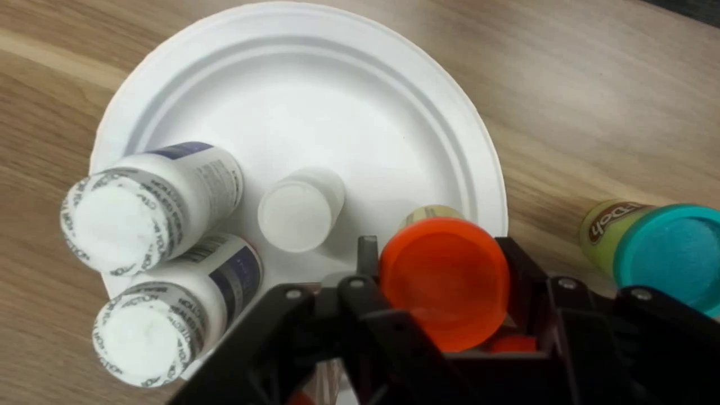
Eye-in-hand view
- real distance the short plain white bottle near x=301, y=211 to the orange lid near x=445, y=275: 6.4 cm.
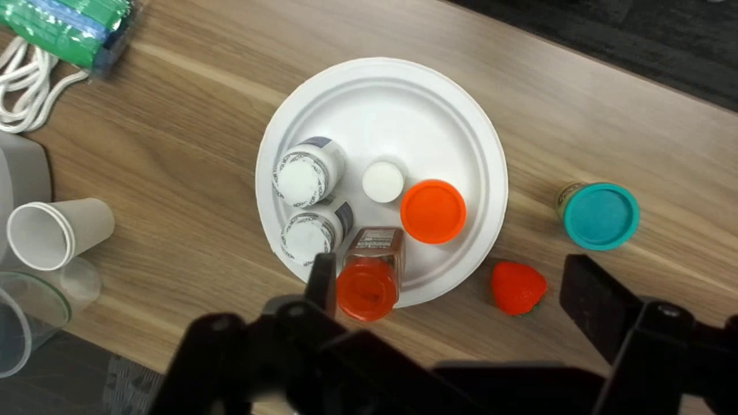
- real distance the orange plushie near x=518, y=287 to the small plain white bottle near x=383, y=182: 14.2 cm.
